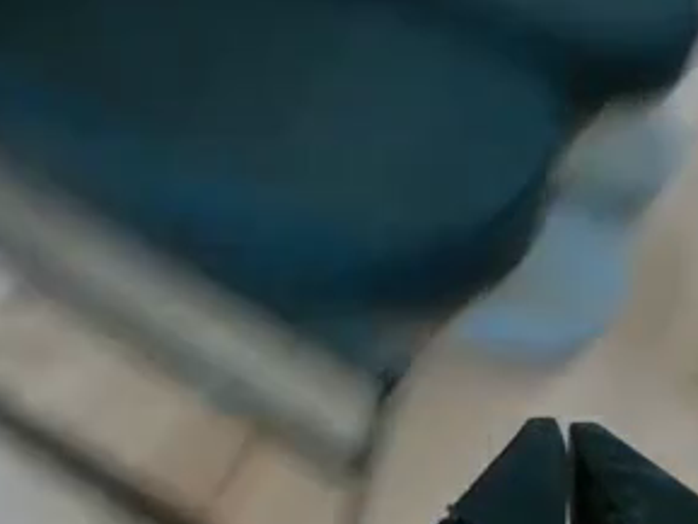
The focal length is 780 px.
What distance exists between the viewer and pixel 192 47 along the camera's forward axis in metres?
0.174

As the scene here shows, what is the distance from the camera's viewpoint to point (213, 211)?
0.502 ft

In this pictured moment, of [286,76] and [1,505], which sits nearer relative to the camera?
[286,76]

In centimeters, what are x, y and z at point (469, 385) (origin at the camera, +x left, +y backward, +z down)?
(-5.1, -31.9, 5.1)

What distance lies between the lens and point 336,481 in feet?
0.970

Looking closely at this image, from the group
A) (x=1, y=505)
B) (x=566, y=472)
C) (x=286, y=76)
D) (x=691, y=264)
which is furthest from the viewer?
(x=691, y=264)

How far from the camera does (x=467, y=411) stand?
1.027 feet

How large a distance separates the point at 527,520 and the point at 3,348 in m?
0.291

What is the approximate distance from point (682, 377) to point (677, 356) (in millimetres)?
11

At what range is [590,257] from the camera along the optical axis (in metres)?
0.331

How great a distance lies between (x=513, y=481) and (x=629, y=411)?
0.257 m

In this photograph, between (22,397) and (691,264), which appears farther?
(691,264)

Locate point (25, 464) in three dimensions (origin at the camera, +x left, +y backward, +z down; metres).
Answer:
(0.113, -0.297, 0.073)

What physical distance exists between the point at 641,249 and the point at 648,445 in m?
0.103

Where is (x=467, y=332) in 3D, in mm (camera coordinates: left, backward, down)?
(-51, -333, 30)

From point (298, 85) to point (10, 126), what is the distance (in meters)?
0.054

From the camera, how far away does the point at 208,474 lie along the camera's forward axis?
296 millimetres

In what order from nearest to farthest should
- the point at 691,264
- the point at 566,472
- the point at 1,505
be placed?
the point at 566,472, the point at 1,505, the point at 691,264

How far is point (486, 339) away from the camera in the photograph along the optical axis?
330mm

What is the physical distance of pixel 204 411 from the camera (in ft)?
1.020

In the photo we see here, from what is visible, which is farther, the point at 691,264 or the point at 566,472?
the point at 691,264

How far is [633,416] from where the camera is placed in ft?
1.027

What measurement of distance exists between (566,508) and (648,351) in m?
0.277
